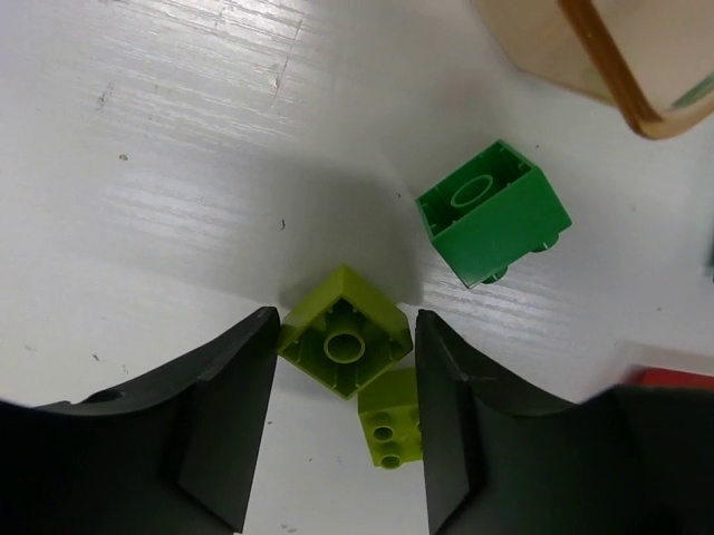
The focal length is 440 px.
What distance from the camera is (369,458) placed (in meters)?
0.199

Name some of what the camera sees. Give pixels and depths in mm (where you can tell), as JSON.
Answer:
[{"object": "orange-tan box", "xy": [643, 77]}, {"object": "yellow-green brick", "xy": [345, 348], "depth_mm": 143}]

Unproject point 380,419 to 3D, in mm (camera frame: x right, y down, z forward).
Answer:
(9, 54, 158)

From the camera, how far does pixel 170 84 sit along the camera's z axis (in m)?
0.122

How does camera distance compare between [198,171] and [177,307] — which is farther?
[177,307]

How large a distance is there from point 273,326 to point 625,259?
12.1 centimetres

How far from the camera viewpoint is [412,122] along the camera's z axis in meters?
0.127

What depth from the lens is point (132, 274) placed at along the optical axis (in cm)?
15.1

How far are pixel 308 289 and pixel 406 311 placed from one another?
3.6 cm

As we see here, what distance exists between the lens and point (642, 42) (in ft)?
0.387

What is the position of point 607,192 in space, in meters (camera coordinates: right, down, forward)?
(0.080, -0.025, 0.138)

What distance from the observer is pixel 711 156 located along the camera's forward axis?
0.437 feet

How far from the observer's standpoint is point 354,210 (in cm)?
14.0

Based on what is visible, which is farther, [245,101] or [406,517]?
[406,517]

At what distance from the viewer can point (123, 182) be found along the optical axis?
5.32 inches

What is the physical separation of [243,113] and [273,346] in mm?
71

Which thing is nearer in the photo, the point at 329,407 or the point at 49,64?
the point at 49,64

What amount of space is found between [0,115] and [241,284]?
8.5 cm
